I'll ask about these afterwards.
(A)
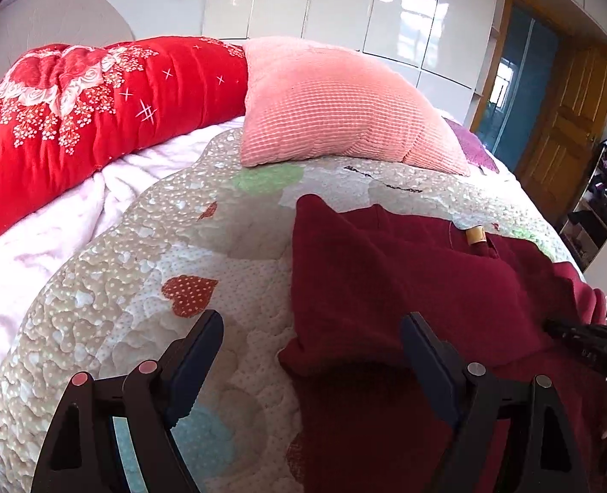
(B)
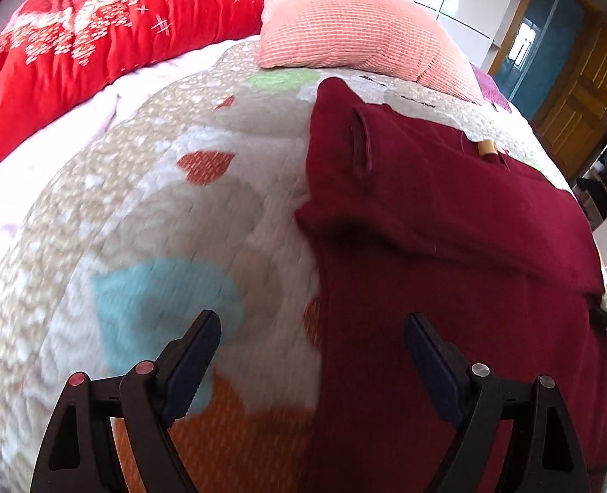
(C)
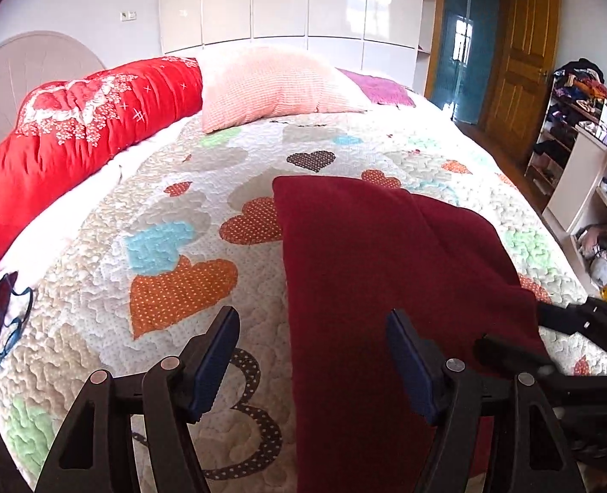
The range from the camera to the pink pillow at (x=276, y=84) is 0.49 m.
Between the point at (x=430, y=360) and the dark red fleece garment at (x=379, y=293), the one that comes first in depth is the point at (x=430, y=360).
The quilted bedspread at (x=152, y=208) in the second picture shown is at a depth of 0.16 m.
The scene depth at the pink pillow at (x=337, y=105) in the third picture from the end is 0.32 m.
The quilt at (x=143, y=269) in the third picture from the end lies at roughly 0.20 m from the camera.
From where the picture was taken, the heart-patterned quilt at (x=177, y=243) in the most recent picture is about 0.27 m away.
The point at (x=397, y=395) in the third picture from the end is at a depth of 0.14 m.
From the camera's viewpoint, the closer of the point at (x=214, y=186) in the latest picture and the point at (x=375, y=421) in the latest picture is the point at (x=375, y=421) in the latest picture.
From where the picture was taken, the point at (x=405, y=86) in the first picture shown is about 0.37 m away.
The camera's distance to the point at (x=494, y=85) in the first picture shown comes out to 1.89 m.
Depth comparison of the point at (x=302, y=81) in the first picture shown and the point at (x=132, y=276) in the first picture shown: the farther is the point at (x=302, y=81) in the first picture shown.
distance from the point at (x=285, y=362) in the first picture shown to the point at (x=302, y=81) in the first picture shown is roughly 0.34 m
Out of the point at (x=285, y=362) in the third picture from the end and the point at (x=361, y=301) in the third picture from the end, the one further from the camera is the point at (x=361, y=301) in the third picture from the end.
